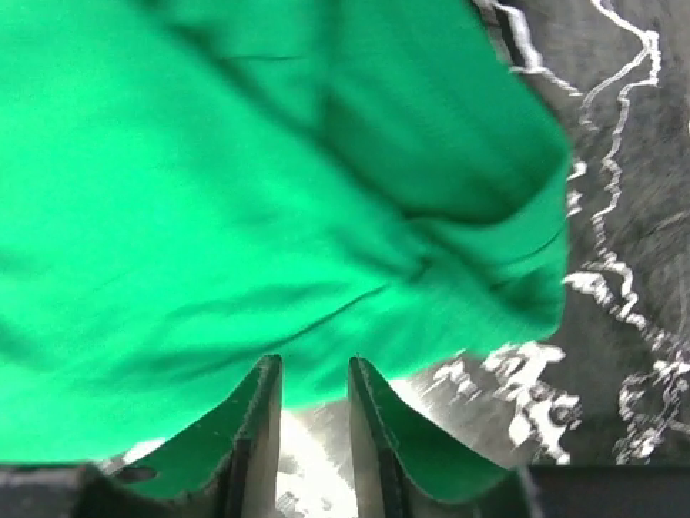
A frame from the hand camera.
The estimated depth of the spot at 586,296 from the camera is 18.8 centimeters.
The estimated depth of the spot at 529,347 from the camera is 20.2 centimeters.
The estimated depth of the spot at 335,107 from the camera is 15.1 centimeters.
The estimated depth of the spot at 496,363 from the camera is 20.8 centimeters.
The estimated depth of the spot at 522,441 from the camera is 23.0 centimeters.
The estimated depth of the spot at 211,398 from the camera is 19.6 centimeters.
